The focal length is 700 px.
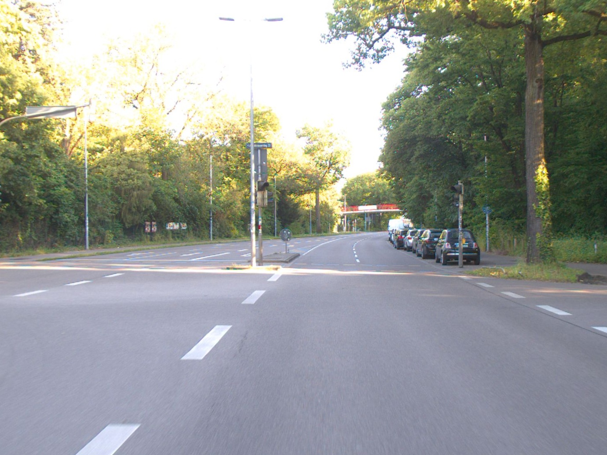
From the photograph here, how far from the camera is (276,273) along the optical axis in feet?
74.2

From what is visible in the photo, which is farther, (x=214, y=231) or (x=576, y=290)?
(x=214, y=231)

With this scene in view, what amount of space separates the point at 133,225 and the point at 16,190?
1933 cm

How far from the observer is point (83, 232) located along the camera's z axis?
45.8 metres

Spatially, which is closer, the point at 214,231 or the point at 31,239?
the point at 31,239

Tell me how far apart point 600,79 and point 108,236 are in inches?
1318

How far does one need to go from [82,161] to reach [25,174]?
33.4ft

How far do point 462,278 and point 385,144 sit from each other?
3396 centimetres

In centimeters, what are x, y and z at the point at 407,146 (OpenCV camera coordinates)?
(818, -604, 5481)

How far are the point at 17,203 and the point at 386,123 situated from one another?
1013 inches

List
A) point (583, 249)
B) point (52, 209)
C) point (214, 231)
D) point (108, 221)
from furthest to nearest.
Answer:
point (214, 231) → point (108, 221) → point (52, 209) → point (583, 249)

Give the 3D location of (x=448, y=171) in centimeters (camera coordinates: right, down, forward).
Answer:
(1091, -399, 5251)

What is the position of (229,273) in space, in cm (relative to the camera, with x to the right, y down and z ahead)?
(-234, 139, 2242)

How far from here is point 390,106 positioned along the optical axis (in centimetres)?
5405

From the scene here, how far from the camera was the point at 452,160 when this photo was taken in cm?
5323

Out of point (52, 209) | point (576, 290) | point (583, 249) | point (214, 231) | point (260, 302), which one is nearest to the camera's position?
point (260, 302)

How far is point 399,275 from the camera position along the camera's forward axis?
22.1m

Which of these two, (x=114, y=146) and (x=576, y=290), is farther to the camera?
(x=114, y=146)

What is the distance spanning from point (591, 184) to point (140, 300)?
3450 cm

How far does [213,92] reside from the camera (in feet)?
220

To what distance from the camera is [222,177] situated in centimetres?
7867

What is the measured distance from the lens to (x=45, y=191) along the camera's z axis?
4138 centimetres

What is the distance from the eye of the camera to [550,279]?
20.5 meters
